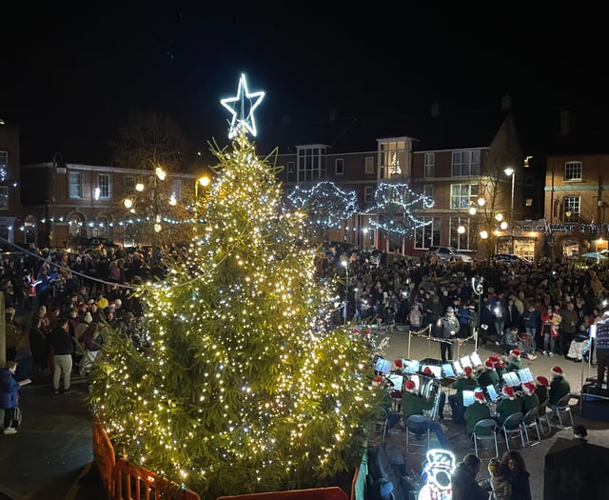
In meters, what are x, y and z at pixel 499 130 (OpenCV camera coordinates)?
(14.29, -8.80, 40.59)

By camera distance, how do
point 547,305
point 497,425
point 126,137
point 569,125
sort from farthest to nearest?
point 569,125 > point 126,137 > point 547,305 > point 497,425

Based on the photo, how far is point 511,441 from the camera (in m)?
10.5

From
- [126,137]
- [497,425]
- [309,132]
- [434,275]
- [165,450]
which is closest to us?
[165,450]

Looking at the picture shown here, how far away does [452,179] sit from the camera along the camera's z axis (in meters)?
41.8

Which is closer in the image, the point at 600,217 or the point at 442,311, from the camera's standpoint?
the point at 442,311

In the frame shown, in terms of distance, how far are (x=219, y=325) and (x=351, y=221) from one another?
130 feet

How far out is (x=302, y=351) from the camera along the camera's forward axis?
7480 millimetres

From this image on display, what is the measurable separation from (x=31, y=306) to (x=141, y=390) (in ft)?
47.8

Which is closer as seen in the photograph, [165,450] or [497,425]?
[165,450]

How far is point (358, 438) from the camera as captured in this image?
7.79 meters

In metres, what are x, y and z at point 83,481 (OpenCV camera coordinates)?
(-3.26, 3.40, 8.14)

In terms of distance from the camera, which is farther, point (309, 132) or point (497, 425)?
point (309, 132)

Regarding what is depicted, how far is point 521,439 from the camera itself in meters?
10.2

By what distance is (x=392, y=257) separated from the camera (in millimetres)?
36469

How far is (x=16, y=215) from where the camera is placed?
40.2m

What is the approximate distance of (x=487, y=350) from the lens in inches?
667

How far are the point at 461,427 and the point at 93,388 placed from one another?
7095 millimetres

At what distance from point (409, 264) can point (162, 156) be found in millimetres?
16719

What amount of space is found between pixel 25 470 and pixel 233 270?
462 cm

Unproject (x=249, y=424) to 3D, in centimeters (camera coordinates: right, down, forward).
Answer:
(-71, 227, 721)

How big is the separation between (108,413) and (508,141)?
4070 centimetres

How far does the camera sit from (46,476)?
26.8ft
